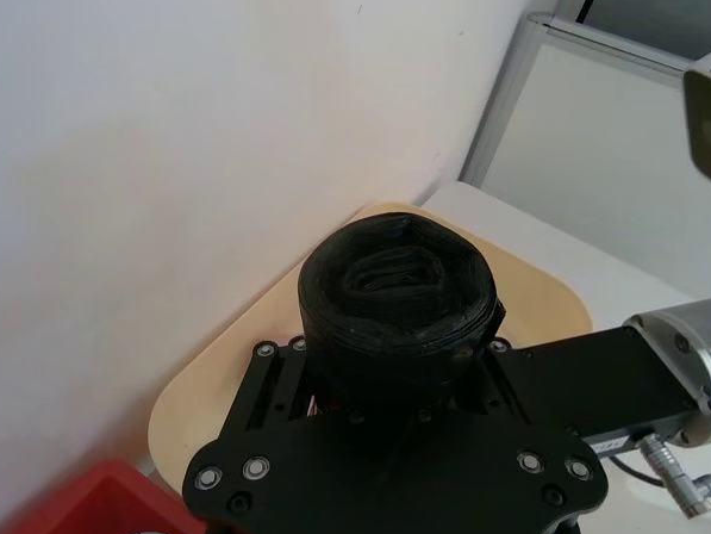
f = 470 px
What depth does the camera see the spot at x=141, y=235 at? Answer in cm. A rough figure will do. about 23 cm
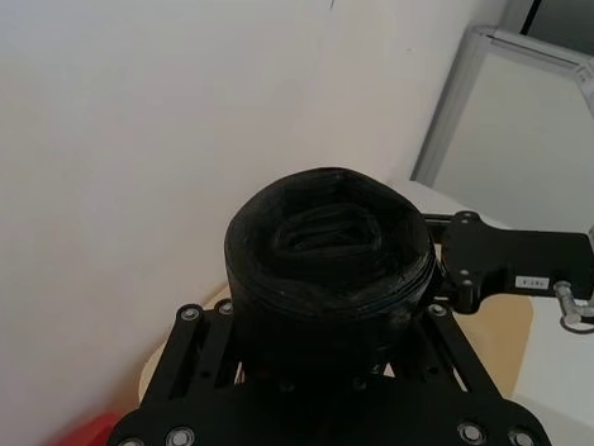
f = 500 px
What depth does the camera see the spot at x=147, y=338 at? Answer in cm. A rough figure will do. about 37 cm
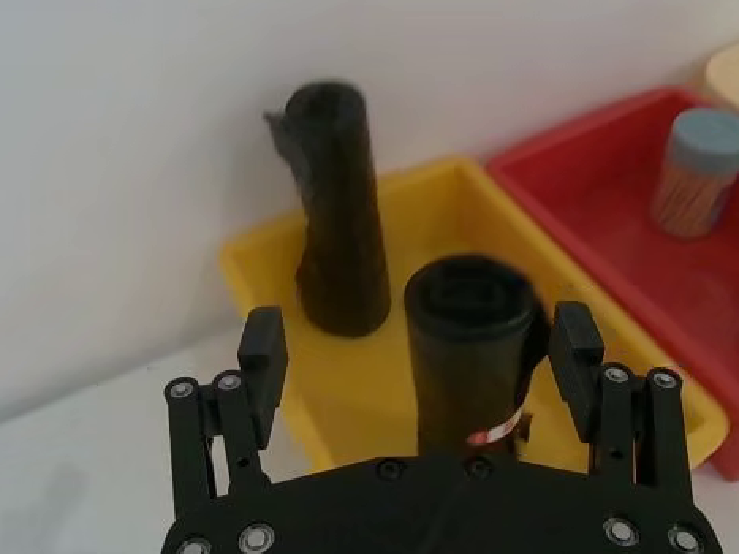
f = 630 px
What depth does the camera see the spot at x=660, y=458 at? Answer in cm. A rough figure will do. about 13 cm
